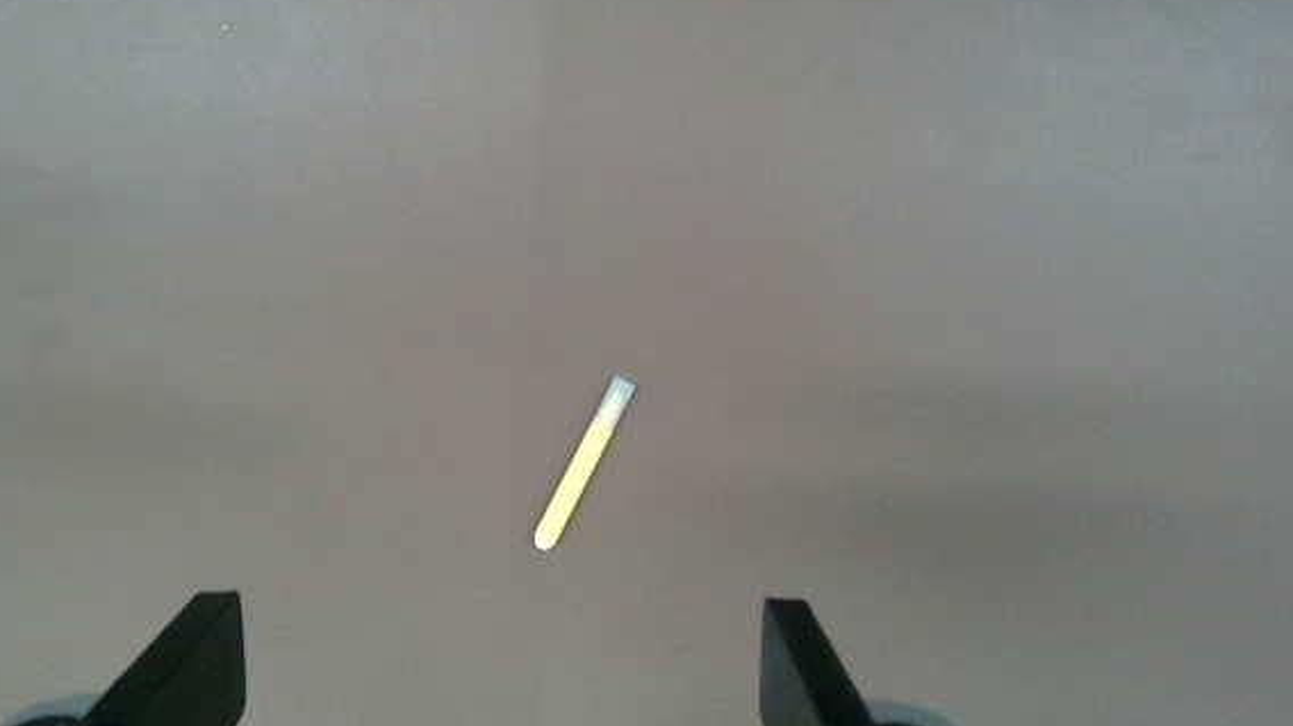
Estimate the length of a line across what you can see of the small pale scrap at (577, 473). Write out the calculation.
True size ≈ 13.5 cm
Endpoints: (539, 549), (625, 380)
Size in pixels = √((625 − 539)² + (549 − 380)²) = 190 px
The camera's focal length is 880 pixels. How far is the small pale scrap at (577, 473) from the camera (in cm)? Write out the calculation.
Distance = focal length × true size / size in pixels = 880 × 13.5 / 190 = 62.5 cm
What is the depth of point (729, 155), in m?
0.57
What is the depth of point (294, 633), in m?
0.64
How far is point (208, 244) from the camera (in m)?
0.60
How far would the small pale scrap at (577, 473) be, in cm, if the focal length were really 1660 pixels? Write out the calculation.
Distance = focal length × true size / size in pixels = 1660 × 13.5 / 190 = 117.9 cm
